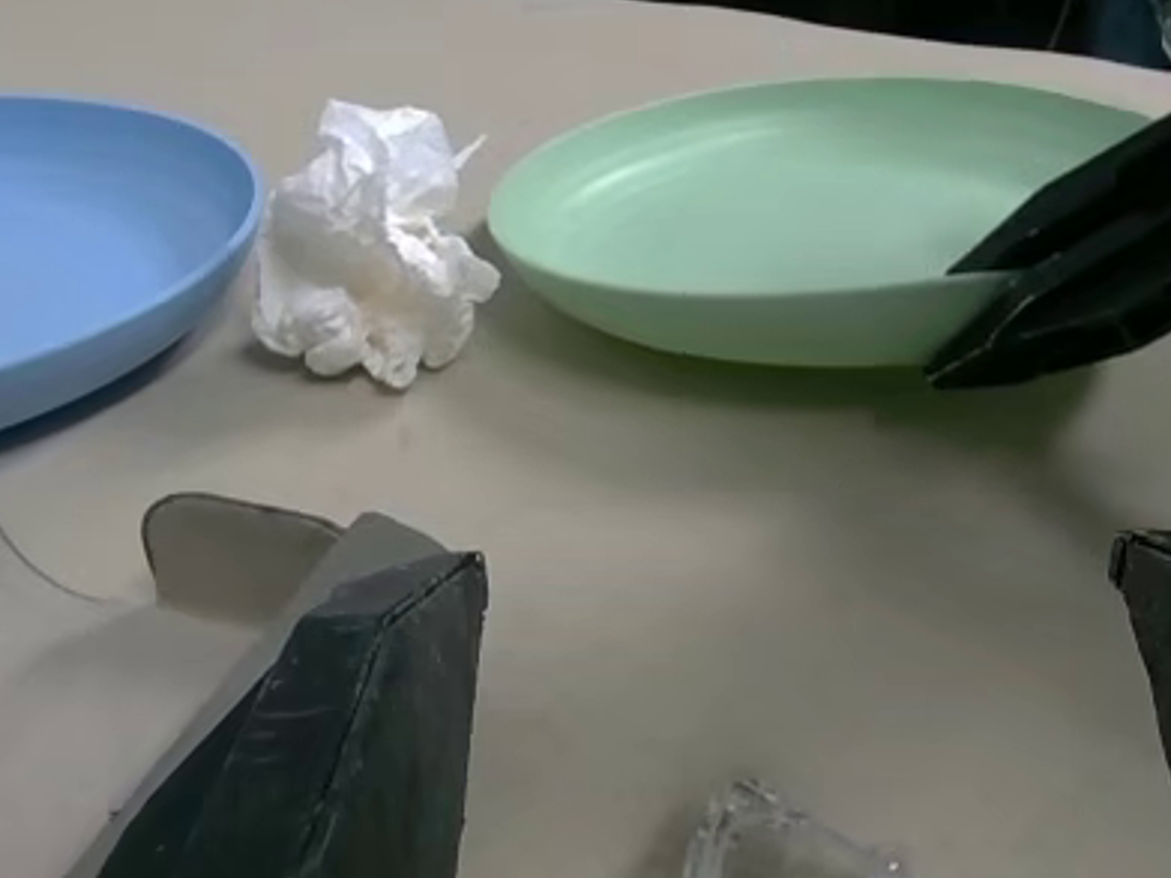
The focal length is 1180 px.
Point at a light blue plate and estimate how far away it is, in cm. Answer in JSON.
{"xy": [55, 199], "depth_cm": 33.0}
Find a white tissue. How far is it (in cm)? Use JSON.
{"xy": [366, 280], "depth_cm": 25.8}
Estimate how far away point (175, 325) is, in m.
0.263
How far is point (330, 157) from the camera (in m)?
0.250
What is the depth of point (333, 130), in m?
0.251
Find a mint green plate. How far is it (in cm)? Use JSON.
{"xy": [780, 223], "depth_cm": 34.5}
